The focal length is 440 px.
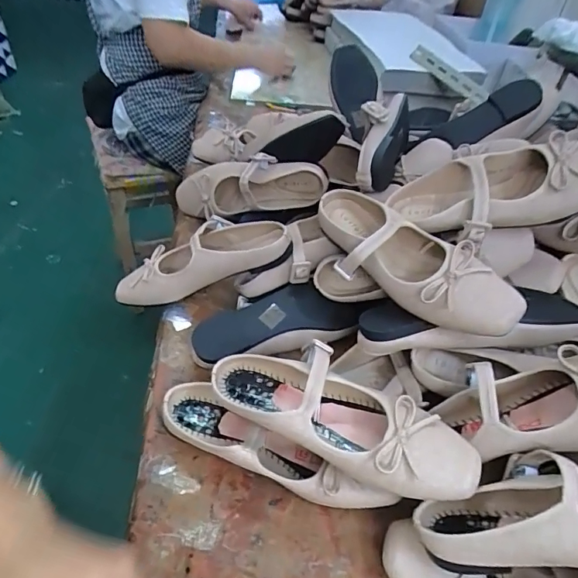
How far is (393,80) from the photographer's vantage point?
3.291ft

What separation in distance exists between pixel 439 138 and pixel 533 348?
12.22 inches

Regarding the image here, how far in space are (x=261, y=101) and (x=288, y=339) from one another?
78.9cm

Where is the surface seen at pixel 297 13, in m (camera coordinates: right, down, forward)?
(0.033, -1.027, 1.650)

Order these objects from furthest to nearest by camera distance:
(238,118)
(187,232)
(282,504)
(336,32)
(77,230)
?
1. (77,230)
2. (336,32)
3. (238,118)
4. (187,232)
5. (282,504)

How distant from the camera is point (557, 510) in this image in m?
0.307

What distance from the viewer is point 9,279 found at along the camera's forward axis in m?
1.657

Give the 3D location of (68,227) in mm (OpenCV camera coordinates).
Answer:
(-911, -255, 1830)

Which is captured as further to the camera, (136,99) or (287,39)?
(287,39)

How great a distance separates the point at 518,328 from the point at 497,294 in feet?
0.187

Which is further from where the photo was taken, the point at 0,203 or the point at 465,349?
the point at 0,203

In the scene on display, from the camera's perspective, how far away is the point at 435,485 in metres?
0.348

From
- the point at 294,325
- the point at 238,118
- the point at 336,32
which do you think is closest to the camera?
the point at 294,325

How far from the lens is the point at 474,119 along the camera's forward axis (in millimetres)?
633

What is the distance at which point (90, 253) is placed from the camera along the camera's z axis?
1.745 metres

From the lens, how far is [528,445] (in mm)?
362

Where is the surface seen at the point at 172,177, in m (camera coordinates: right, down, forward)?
(-0.321, -0.308, 1.218)

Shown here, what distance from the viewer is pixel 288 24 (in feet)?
5.493

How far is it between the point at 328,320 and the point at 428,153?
278 mm

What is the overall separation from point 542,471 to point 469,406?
0.297 ft

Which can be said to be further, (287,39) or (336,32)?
(287,39)

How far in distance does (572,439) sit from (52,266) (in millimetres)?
1765

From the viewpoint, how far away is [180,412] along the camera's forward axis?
46.4cm
